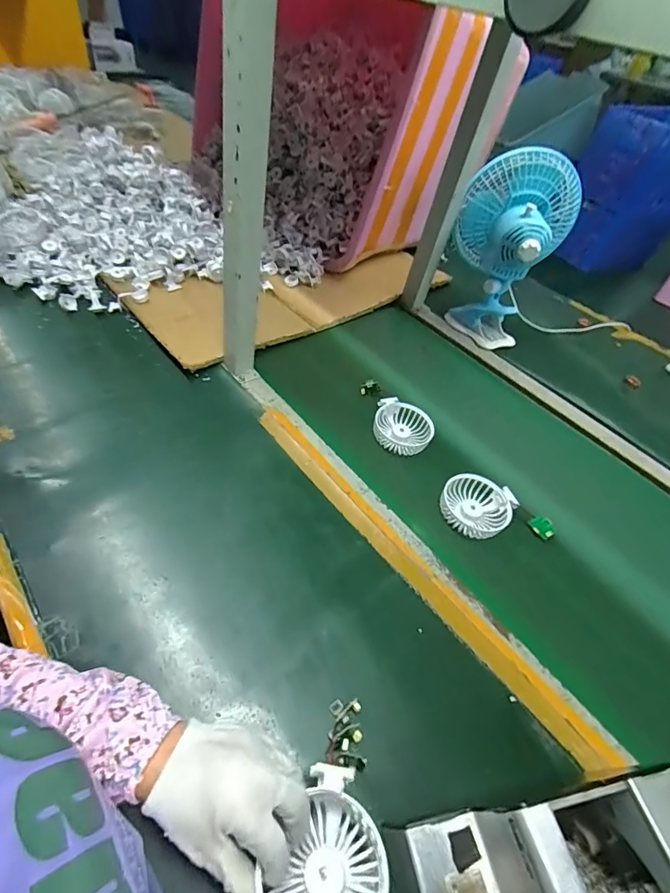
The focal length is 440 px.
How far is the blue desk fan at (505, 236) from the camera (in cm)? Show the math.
Endpoints: (548, 147), (458, 331)
Physical size ≈ 37.7 cm
Size in pixels = √((548 − 458)² + (331 − 147)²) = 205 px
Distance = focal length × physical size ÷ size in pixels = 440 × 37.7 ÷ 205 = 80.9 cm
